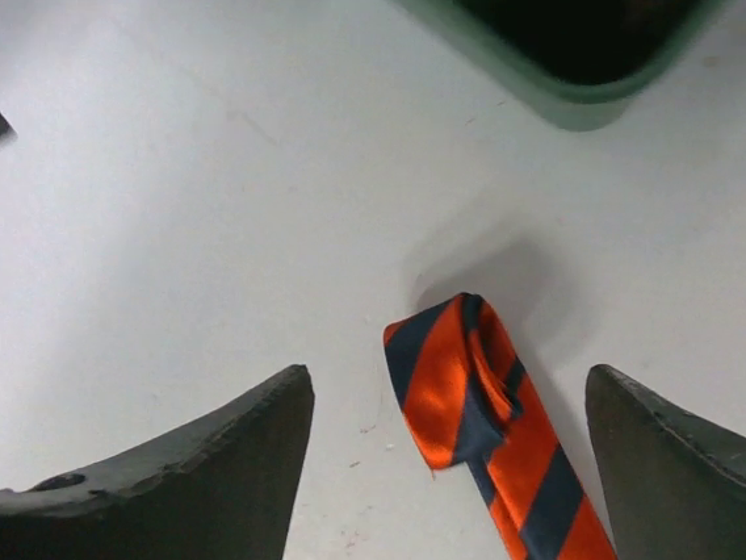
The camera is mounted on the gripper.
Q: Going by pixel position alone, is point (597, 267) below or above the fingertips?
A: Above.
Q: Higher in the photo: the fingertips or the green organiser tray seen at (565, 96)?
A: The green organiser tray seen at (565, 96).
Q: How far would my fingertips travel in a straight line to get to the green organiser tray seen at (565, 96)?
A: About 8.6 centimetres.
